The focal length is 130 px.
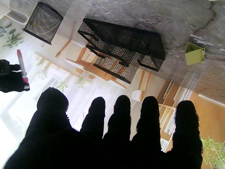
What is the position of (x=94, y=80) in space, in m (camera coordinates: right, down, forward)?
(-0.088, -0.017, 0.617)

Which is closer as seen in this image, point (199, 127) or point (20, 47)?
point (199, 127)

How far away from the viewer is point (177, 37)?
20.9 cm

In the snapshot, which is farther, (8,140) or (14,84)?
(8,140)

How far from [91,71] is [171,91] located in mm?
379

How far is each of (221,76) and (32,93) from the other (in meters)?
0.81

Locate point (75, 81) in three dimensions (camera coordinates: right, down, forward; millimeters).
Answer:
(-188, -16, 653)

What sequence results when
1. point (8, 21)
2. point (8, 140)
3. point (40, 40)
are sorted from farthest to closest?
point (8, 21), point (40, 40), point (8, 140)

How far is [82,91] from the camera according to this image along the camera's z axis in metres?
0.61

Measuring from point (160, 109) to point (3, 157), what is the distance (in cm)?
73.7

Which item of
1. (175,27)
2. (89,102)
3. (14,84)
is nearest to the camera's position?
(175,27)

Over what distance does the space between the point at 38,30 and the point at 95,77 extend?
29.2cm

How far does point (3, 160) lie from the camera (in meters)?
0.59

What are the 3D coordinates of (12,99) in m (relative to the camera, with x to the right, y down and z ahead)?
(-0.557, 0.082, 0.728)

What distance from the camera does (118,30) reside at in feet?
0.88

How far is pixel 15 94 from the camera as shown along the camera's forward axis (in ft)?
2.42

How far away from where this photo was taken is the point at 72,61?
725 mm

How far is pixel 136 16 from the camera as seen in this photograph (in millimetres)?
215

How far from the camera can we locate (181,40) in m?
0.21

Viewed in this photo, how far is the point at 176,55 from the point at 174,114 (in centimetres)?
28.5

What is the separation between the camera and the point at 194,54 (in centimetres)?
20.4

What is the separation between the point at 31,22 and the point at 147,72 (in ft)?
1.52
